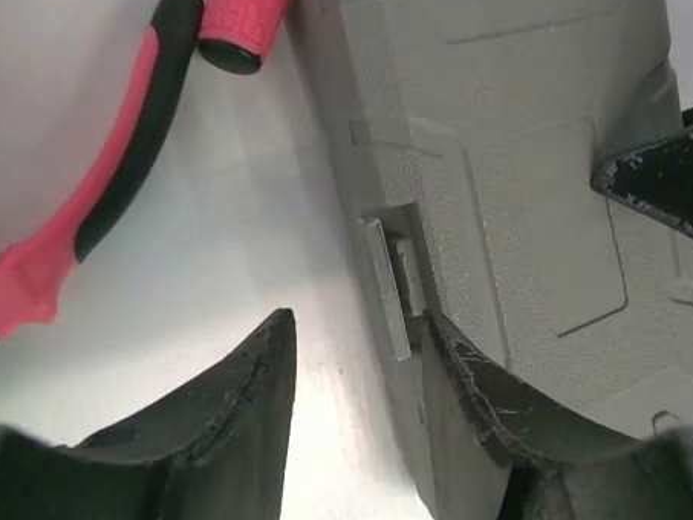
the small latch at x=392, y=280 camera depth (cm): 18
point x=364, y=502 to the red-and-black pliers at x=97, y=191 dist (cm): 14
point x=643, y=63 to the small latch at x=392, y=280 straight line (cm): 12
estimated depth of the red-and-black pliers at x=97, y=191 (cm): 16
point x=225, y=45 z-depth (cm): 17
depth of point x=364, y=502 (cm): 22
point x=184, y=448 depth estimate (cm): 7
farther from viewpoint point x=110, y=447 vs point x=60, y=427: point x=60, y=427
